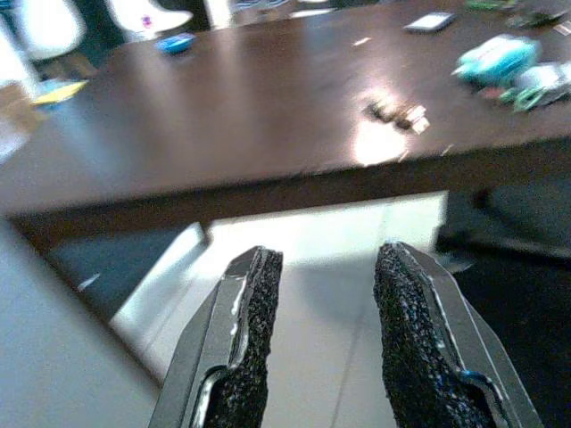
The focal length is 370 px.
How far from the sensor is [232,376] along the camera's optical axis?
6.6 cm

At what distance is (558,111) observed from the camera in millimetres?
376

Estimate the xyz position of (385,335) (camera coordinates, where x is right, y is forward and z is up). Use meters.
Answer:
(0.025, 0.095, -0.032)

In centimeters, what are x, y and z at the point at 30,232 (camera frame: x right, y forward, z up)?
(-29.7, 41.6, -2.2)

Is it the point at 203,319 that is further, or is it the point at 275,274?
the point at 275,274

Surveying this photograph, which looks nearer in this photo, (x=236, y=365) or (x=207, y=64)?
(x=236, y=365)

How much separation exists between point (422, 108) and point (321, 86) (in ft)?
0.556

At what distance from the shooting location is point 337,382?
2.708ft

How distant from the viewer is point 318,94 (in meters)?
0.520

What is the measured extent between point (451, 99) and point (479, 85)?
0.045 meters

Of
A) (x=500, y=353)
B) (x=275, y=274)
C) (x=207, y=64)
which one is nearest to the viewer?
(x=500, y=353)

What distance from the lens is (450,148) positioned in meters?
0.362

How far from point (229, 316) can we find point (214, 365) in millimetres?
11

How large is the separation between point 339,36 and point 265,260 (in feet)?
2.694

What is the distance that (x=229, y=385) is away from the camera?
0.065 meters

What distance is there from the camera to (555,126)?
0.357m

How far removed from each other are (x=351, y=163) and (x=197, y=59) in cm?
60.6

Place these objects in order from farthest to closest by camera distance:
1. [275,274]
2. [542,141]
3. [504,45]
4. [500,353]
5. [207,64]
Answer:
1. [207,64]
2. [504,45]
3. [542,141]
4. [275,274]
5. [500,353]

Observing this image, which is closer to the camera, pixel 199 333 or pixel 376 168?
pixel 199 333

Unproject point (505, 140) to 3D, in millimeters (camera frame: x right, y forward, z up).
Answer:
(213, 355, 72)

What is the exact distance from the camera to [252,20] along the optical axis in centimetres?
95.8

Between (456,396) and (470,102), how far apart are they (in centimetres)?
43.4

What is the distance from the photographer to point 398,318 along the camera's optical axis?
83 millimetres
